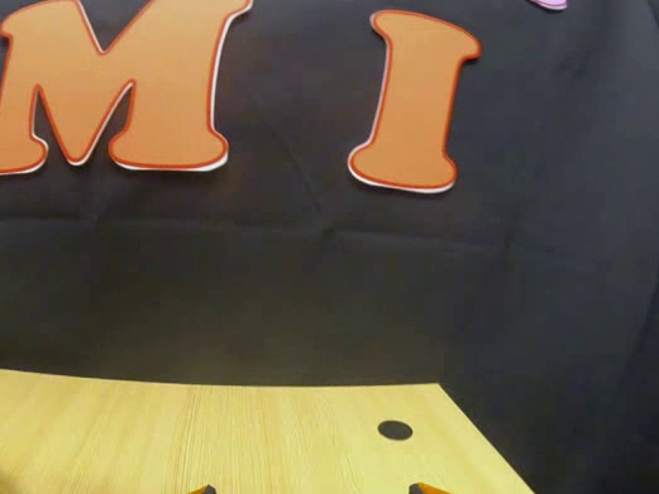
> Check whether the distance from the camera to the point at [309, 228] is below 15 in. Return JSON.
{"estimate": false}
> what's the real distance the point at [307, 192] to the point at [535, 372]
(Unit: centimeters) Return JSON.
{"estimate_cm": 57.6}
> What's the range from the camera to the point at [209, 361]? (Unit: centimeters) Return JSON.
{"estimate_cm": 59.9}
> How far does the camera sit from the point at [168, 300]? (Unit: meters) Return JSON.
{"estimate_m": 0.550}
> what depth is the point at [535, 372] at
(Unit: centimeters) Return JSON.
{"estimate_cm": 69.3}
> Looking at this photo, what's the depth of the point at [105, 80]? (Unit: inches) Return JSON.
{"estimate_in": 16.8}
